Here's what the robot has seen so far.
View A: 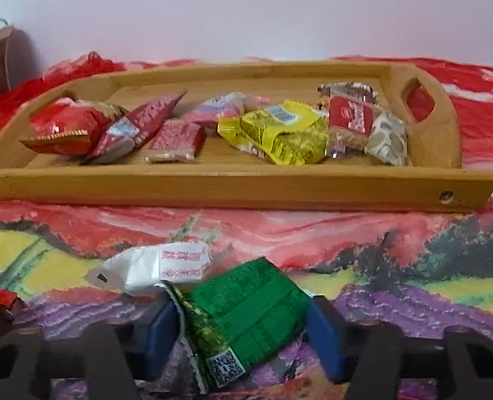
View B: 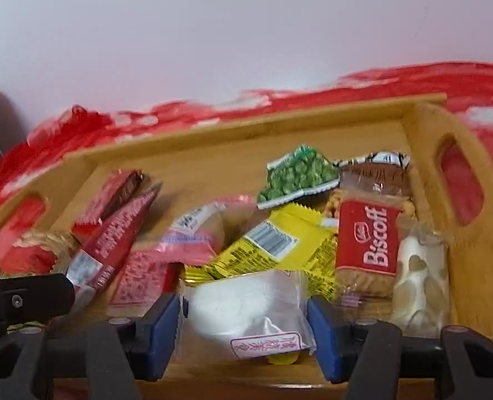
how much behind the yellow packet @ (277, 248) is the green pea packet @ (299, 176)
3.8 cm
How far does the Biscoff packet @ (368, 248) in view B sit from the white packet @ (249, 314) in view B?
8.2 cm
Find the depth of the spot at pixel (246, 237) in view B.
21.7 cm
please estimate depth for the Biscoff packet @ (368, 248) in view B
19.3 cm
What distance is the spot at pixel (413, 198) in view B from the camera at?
24.2 cm
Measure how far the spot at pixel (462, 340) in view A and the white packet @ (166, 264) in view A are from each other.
11.7 cm
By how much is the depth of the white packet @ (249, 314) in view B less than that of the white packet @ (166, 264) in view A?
2.6 cm
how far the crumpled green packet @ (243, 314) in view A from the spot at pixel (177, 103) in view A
29.6 cm
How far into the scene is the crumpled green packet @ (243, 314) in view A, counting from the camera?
13.9 cm
